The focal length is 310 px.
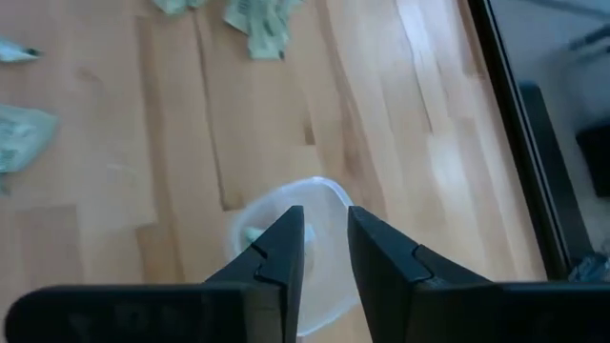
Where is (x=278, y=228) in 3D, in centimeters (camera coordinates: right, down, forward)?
(-0.6, 1.6, 8.5)

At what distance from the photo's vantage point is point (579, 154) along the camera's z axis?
1.337 feet

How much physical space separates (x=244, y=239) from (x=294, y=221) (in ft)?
0.48

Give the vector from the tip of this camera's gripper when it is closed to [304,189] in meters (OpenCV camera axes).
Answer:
(-0.009, -0.003, 0.148)

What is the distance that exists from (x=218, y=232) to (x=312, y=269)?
0.260 feet

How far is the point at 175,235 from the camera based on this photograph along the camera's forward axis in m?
0.21

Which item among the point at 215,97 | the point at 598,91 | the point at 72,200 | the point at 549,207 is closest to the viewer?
the point at 72,200

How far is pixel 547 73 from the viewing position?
42.1cm

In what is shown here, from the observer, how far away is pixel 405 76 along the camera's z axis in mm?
334

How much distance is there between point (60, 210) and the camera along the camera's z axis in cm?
18.8

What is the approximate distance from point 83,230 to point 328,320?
0.18 meters

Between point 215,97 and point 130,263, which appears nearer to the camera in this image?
point 130,263

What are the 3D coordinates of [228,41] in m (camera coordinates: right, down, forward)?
(-0.062, -0.107, 0.257)

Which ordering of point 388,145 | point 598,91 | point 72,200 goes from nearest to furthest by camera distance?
point 72,200 < point 388,145 < point 598,91

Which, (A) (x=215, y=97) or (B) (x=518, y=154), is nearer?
(A) (x=215, y=97)

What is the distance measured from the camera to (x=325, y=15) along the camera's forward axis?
0.31m

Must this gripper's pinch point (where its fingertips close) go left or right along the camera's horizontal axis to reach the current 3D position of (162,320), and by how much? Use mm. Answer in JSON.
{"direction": "left", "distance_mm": 26}

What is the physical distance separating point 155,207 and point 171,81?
94mm

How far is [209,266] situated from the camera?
21.5cm

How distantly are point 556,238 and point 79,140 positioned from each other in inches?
18.72

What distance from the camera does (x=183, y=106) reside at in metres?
0.23

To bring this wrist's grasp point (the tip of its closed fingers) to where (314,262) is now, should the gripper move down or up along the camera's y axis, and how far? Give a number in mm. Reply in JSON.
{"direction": "down", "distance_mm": 55}

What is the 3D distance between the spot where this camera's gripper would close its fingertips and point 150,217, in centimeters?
14.9

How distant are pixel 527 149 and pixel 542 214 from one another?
80 millimetres

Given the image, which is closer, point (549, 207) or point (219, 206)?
point (219, 206)

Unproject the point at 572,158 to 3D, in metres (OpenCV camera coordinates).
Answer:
(0.351, -0.015, 0.399)

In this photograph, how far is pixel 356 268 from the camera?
0.313 feet
